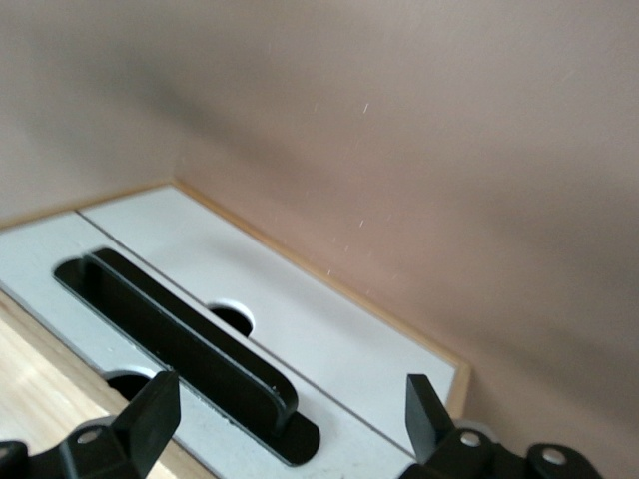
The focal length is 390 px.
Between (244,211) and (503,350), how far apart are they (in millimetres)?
257

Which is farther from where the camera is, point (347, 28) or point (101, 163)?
point (101, 163)

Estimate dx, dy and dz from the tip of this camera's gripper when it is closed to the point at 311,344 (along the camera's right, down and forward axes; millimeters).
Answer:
(3, 15, 114)

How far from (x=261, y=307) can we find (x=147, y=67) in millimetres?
264

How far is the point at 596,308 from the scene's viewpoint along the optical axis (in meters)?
0.258

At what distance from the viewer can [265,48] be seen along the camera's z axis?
30.9cm

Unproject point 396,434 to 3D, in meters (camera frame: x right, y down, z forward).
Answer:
(0.046, 0.120, 0.238)

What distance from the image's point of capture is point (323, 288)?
0.335 meters

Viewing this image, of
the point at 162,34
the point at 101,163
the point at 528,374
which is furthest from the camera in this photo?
the point at 101,163

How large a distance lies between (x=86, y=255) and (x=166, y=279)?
5.5cm

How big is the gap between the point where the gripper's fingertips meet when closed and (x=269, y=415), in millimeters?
62

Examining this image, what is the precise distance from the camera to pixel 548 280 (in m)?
0.267

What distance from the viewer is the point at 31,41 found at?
438mm

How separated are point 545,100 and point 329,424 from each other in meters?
0.235

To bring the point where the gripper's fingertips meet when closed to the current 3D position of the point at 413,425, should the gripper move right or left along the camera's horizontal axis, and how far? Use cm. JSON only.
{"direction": "right", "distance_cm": 4.3}

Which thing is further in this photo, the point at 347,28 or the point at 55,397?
the point at 347,28

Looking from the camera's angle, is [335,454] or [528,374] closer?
[335,454]

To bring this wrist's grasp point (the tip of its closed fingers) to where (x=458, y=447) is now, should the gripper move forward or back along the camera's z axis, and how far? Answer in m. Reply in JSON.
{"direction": "back", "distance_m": 0.063}

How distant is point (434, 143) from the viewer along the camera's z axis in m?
0.273

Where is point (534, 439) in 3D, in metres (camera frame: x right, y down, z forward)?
(0.172, 0.161, 0.309)

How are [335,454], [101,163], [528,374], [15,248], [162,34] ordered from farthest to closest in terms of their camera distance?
[101,163]
[162,34]
[528,374]
[15,248]
[335,454]

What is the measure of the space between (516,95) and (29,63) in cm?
52.7

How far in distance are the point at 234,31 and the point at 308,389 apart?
0.933ft

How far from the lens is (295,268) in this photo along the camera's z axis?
1.136 feet

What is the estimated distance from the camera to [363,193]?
0.311 metres

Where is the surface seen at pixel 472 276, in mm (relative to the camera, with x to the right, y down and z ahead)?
(114, 27, 292)

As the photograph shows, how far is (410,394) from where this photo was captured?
5.46 inches
